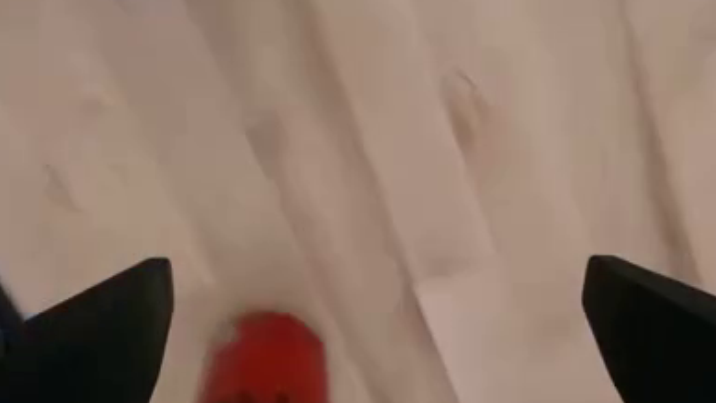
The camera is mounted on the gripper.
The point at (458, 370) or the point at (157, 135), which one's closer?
The nearer one is the point at (157, 135).
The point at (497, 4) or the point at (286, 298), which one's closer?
The nearer one is the point at (497, 4).
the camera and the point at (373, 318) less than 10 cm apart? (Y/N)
N
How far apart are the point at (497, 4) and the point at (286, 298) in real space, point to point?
About 17.4 cm.
